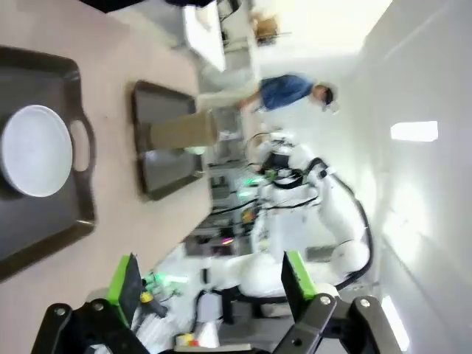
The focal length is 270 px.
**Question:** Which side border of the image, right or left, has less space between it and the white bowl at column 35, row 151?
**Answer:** Left

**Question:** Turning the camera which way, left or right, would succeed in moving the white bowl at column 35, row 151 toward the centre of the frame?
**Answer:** Left

